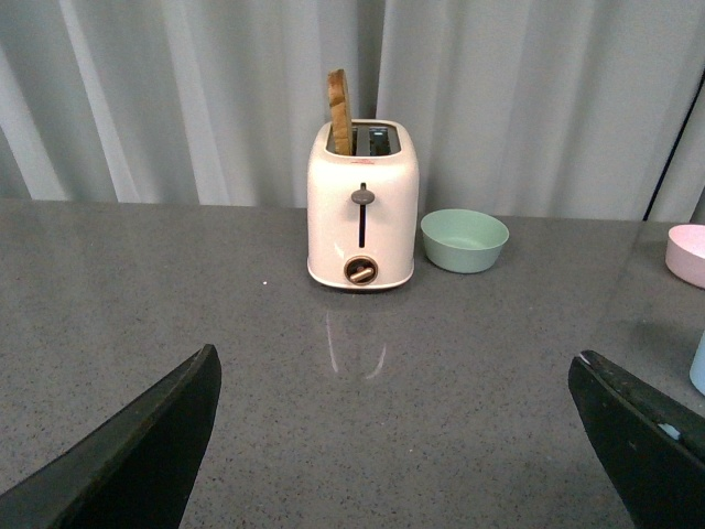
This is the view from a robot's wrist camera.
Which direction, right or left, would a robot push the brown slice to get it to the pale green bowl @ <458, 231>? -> right
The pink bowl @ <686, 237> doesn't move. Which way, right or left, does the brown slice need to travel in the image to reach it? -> right
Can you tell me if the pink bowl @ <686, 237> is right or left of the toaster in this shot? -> right
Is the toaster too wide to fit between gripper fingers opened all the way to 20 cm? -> no
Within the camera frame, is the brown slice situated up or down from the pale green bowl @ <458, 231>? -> up
